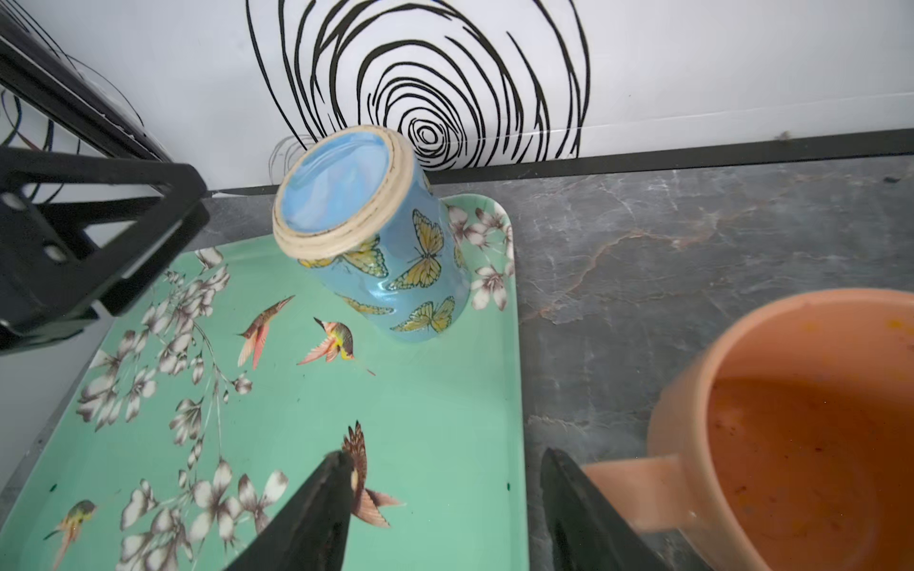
Operator: Which way does the green floral tray @ column 188, row 441 need to move relative to the camera to reach the orange mug @ column 776, row 470, farther or closer?
Robot: Closer
Operator: Locate the green floral tray @ column 188, row 441 first; is the handle @ column 645, row 488 on its left or right side in the image?
Robot: Right
Operator: Considering only the image, should the orange mug @ column 776, row 470 be slid left or right to align with the gripper?
Robot: Left
